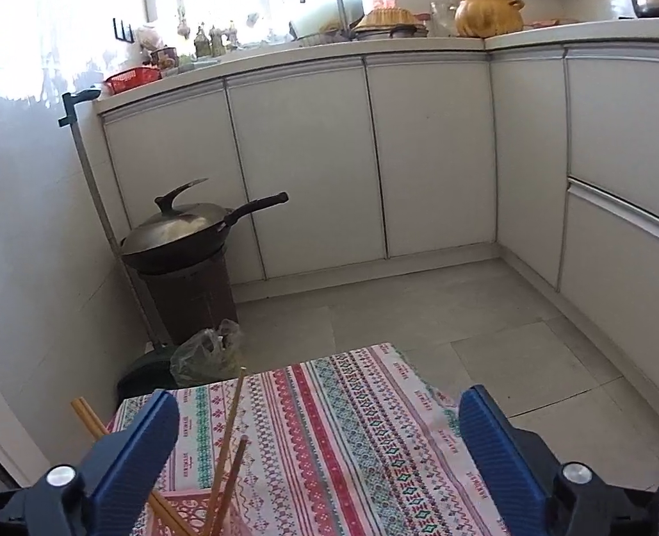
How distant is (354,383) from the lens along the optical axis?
0.53 meters

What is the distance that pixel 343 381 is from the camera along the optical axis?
53.7cm

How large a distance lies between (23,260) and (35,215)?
0.11 meters

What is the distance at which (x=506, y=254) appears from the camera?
129.3 centimetres

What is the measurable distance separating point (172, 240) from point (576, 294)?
1.01 meters

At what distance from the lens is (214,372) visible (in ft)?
2.88

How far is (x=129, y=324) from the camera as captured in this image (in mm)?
1043

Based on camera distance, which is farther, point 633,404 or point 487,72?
point 487,72

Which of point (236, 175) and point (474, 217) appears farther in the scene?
point (474, 217)

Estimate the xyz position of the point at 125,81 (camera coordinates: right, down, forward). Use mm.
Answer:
(-640, -602, 1030)

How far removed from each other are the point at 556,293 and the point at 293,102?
91.5 centimetres

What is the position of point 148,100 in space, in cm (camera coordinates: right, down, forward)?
(-52.5, -49.6, 99.8)

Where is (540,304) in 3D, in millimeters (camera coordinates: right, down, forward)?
(638, 102, 1071)

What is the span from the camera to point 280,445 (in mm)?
442

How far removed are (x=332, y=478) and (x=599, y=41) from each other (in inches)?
35.31

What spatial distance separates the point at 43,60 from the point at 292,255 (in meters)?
0.95

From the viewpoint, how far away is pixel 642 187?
0.57m

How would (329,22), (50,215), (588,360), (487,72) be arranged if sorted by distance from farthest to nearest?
(329,22) > (487,72) > (588,360) > (50,215)

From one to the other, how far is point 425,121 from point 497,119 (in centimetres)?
24.3

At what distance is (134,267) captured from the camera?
899 mm

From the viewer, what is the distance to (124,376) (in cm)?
91.3

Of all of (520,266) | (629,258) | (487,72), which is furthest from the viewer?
(520,266)

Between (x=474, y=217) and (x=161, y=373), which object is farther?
(x=474, y=217)
